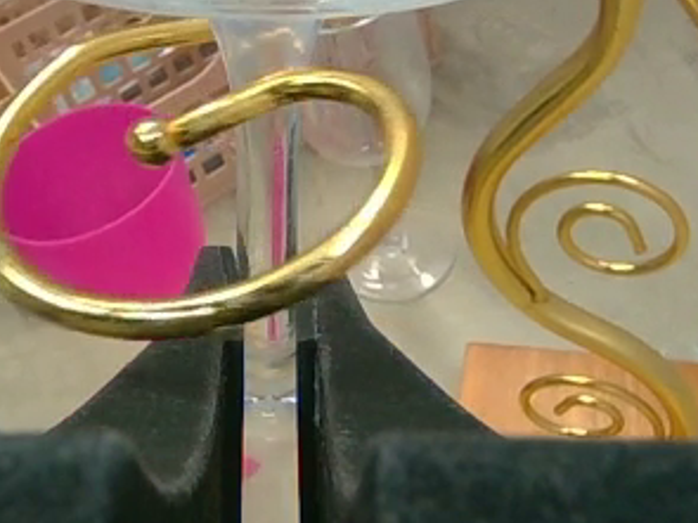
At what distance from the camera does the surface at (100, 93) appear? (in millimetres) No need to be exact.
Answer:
584 mm.
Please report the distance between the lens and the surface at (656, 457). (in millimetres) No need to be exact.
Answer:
36 mm.
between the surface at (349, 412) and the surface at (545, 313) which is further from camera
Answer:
The surface at (545, 313).
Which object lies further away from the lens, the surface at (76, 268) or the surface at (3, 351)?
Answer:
The surface at (3, 351).
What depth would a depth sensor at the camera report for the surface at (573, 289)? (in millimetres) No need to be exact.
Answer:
496 mm.
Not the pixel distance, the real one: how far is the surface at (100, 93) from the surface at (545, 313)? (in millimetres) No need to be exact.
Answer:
410 mm.
